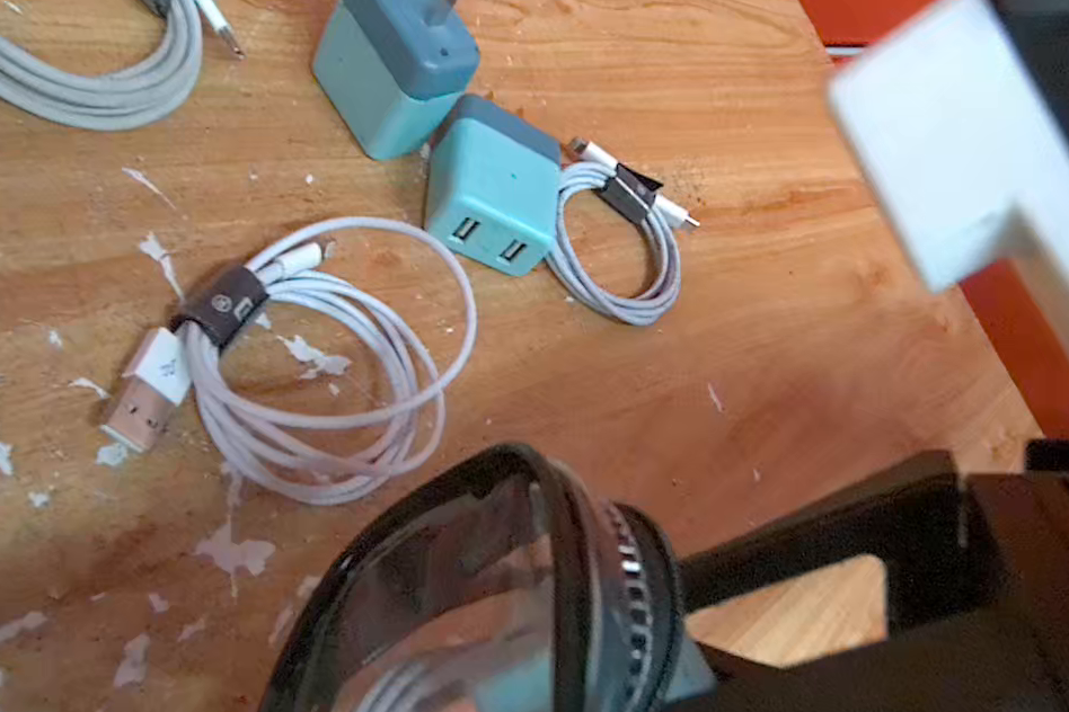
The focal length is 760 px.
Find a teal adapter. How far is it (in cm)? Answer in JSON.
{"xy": [395, 67], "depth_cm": 22.9}
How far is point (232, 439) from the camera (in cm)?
18.9
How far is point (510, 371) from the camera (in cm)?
25.4
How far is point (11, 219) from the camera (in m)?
0.181
